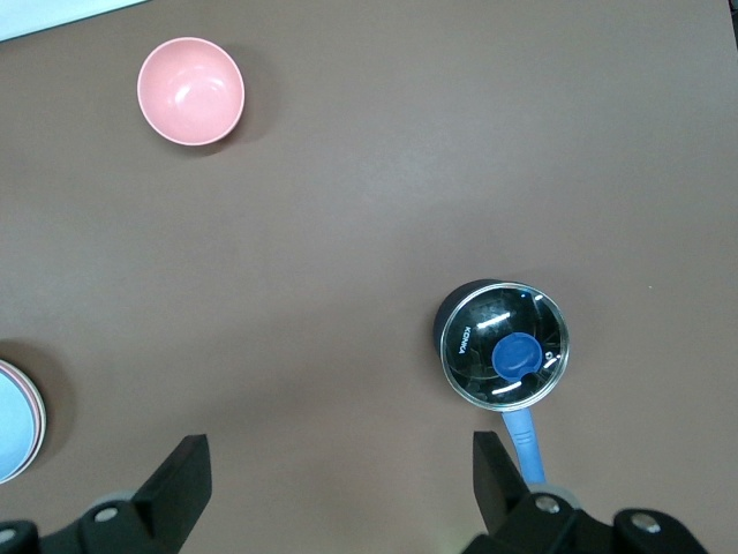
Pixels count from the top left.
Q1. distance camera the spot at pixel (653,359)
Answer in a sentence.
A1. In this image, the depth of the spot at pixel (653,359) is roughly 672 millimetres.

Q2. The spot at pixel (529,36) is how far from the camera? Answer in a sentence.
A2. Judging by eye, the spot at pixel (529,36) is 622 millimetres from the camera.

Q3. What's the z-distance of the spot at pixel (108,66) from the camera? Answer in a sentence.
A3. Looking through the camera, the spot at pixel (108,66) is about 618 millimetres away.

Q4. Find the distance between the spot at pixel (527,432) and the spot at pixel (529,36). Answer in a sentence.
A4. The actual distance between the spot at pixel (527,432) and the spot at pixel (529,36) is close to 549 millimetres.

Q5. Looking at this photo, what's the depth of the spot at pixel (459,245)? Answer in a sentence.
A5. Seen from the camera, the spot at pixel (459,245) lies at a depth of 652 millimetres.

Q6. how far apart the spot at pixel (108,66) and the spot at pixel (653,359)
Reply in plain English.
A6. Straight-line distance, the spot at pixel (108,66) to the spot at pixel (653,359): 901 millimetres.

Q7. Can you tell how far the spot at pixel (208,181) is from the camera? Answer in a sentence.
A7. The estimated depth of the spot at pixel (208,181) from the camera is 637 millimetres.

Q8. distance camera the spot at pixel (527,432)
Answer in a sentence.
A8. In camera coordinates, the spot at pixel (527,432) has a depth of 603 millimetres.

